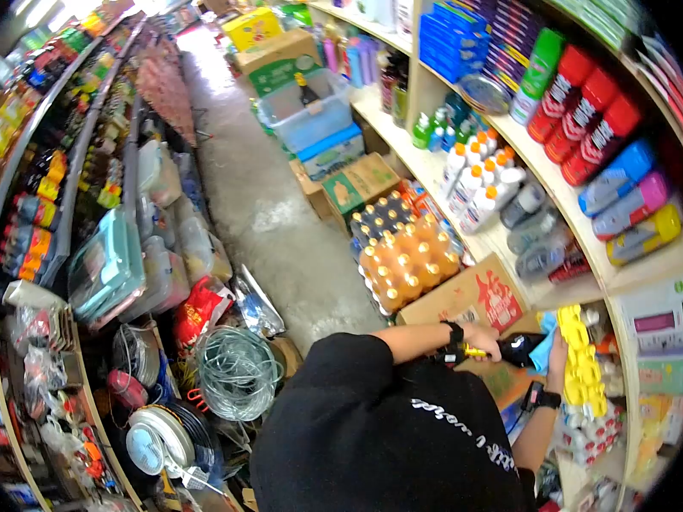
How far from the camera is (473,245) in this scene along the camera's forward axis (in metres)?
0.759

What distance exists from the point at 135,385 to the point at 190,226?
88.1cm

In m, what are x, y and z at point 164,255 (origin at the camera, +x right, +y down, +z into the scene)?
(-0.703, -0.001, 0.870)

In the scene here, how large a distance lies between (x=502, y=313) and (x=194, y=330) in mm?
1276

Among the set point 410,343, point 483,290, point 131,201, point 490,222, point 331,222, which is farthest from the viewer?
point 331,222

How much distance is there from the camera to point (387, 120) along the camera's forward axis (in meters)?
0.915

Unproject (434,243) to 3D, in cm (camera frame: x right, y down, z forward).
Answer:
(27.3, -3.7, 73.4)

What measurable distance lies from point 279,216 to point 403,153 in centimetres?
93.7

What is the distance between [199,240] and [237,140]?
0.942 m

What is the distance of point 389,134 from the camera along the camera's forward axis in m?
0.889

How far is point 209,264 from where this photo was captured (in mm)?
1183

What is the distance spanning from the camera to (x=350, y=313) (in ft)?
4.563

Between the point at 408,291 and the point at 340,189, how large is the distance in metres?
0.527

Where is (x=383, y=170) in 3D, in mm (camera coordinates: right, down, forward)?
(185, -370, 1079)

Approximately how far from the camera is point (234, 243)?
5.176 ft

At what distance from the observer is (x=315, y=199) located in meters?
1.365

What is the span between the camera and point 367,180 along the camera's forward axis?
1.055m

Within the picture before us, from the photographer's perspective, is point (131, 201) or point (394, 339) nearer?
point (394, 339)

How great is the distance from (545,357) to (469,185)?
0.477 metres

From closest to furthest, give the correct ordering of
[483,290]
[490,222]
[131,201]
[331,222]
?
[483,290] → [490,222] → [131,201] → [331,222]

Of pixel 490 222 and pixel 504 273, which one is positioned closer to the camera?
pixel 504 273

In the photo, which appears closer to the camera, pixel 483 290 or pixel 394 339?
pixel 394 339

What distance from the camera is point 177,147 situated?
205.5 cm
